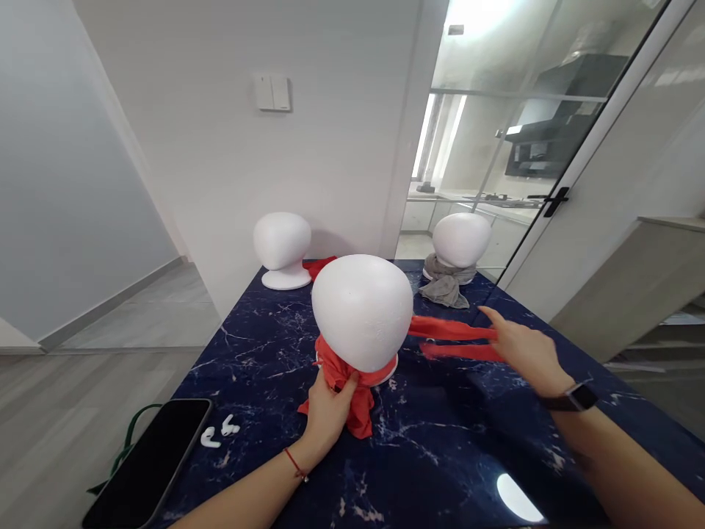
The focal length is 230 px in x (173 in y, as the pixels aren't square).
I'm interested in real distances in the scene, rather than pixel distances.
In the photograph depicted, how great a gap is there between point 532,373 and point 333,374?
0.891 ft

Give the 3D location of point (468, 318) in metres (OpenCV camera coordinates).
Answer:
(0.304, 0.188, 0.606)

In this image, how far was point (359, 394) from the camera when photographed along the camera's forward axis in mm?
357

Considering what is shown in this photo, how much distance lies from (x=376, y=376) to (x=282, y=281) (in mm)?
445

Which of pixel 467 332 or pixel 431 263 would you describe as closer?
pixel 467 332

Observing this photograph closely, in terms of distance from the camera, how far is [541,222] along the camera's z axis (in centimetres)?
118.1

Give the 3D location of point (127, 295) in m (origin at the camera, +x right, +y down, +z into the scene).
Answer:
(-1.961, 0.358, 1.912)

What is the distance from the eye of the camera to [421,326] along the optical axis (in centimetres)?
44.5

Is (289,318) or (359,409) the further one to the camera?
(289,318)

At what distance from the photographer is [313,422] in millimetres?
303

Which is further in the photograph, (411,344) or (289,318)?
(289,318)

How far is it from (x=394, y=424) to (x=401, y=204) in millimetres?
780

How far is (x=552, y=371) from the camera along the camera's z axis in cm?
30.9

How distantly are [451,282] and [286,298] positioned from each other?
490 mm

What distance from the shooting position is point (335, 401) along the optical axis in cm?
31.7

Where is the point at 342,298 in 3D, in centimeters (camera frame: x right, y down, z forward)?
(-1.4, 6.1, 30.5)

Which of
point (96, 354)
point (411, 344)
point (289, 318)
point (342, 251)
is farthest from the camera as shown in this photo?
point (96, 354)

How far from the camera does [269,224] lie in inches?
22.94

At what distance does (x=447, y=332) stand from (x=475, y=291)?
376mm

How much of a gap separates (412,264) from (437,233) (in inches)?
8.11

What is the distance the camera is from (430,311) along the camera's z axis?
0.630 meters

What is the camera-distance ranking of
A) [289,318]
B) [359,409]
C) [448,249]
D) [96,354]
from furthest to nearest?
1. [96,354]
2. [448,249]
3. [289,318]
4. [359,409]

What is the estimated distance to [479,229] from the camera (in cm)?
68.0
